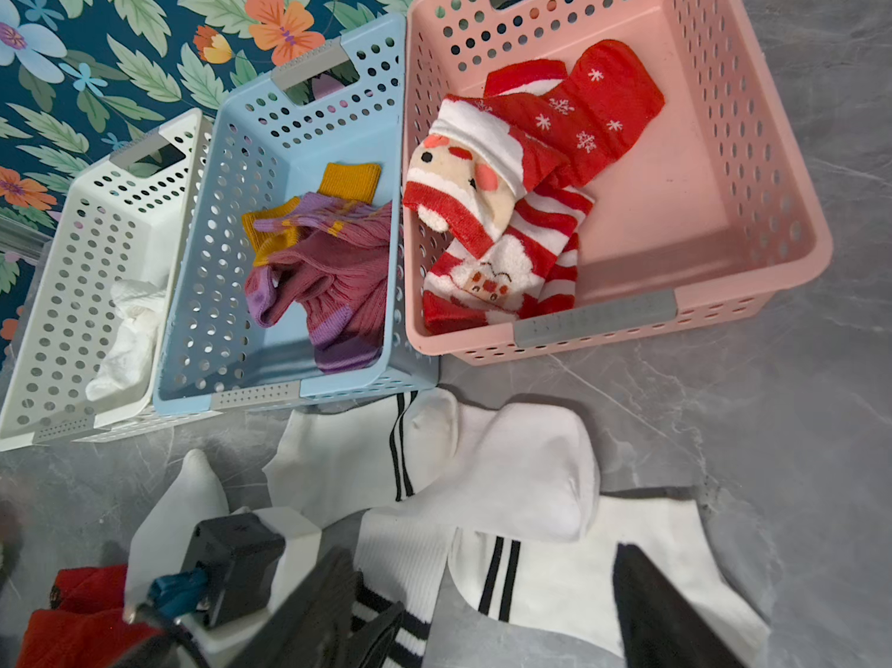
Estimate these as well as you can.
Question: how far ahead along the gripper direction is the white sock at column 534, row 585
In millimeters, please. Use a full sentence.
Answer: The white sock at column 534, row 585 lies ahead of the gripper tips, along the gripper axis, by 95 mm.

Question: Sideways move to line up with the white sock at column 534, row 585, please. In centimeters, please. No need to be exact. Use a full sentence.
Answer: The lateral offset of the white sock at column 534, row 585 from the gripper fingertips is 4 cm to the right.

